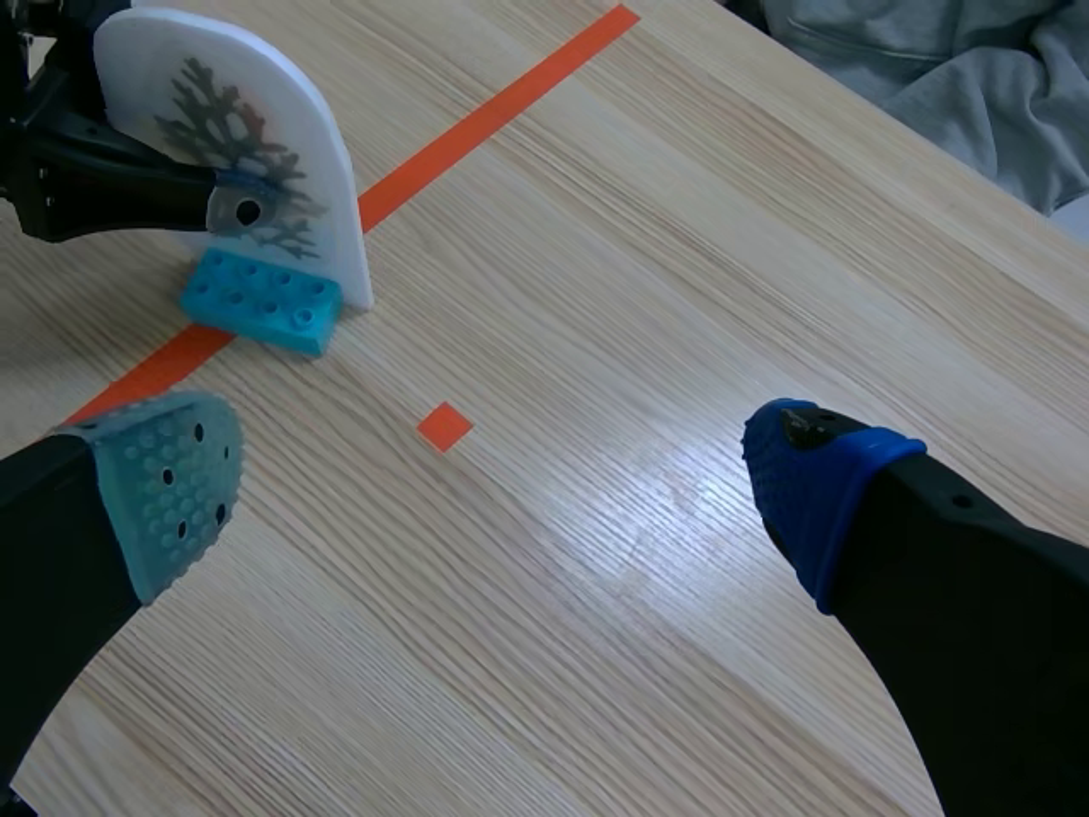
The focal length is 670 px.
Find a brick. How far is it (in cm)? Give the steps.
Location: (261, 302)
Edge pixels: (189, 279), (336, 322)
Apparent size = √((336 − 189)² + (322 − 279)²) = 153 px
Real size ≈ 6.9 cm
Depth = focal length × real size ÷ apparent size = 670 × 6.9 ÷ 153 = 30.2 cm
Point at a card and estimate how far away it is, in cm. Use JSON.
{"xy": [206, 77], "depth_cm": 22.7}
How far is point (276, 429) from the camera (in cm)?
30.6
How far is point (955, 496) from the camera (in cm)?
7.6
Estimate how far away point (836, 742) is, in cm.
29.5
